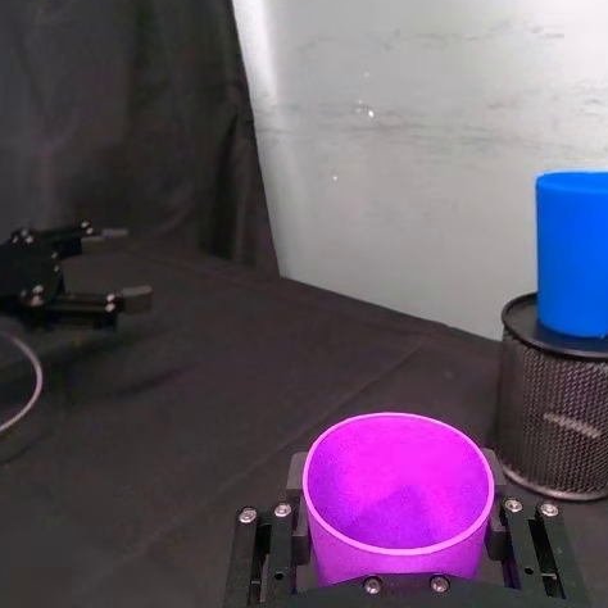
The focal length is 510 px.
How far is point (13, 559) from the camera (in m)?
0.261
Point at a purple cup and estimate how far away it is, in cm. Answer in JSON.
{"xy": [398, 497], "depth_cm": 16.8}
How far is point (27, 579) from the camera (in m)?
0.251
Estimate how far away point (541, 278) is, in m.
0.284
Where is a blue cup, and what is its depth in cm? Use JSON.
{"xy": [594, 252], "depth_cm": 25.2}
